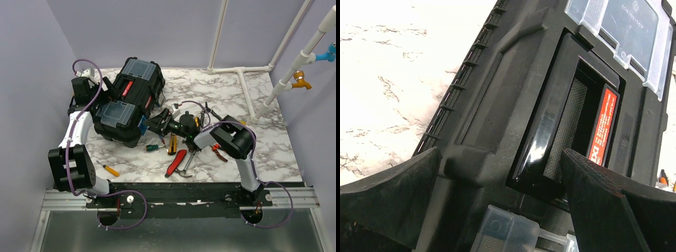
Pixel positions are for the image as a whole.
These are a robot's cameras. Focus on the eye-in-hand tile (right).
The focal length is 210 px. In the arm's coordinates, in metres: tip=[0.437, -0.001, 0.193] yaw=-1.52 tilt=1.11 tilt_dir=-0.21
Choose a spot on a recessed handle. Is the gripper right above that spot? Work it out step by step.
Recessed handle: pixel (560, 126)
Spot straight below the gripper: (500, 154)
Gap right in the picture ~ 0.041 m
Gap up in the picture ~ 0.021 m
Picture right, in the arm's axes = (cos(yaw), sin(yaw)) = (cos(-1.52), sin(-1.52)) = (0.051, -0.999)
Picture up, in the arm's axes = (-sin(yaw), cos(yaw)) = (0.999, 0.051)
Move = gap right * picture right + gap up * picture up = 0.041 * (0.051, -0.999) + 0.021 * (0.999, 0.051) = (0.023, -0.040) m
Goal = tip + move = (0.437, -0.001) + (0.023, -0.040) = (0.460, -0.041) m
Distance to move = sqrt(0.023**2 + (-0.040)**2) = 0.046 m
Lined up (within 0.02 m)? 0.046 >= 0.02, so no
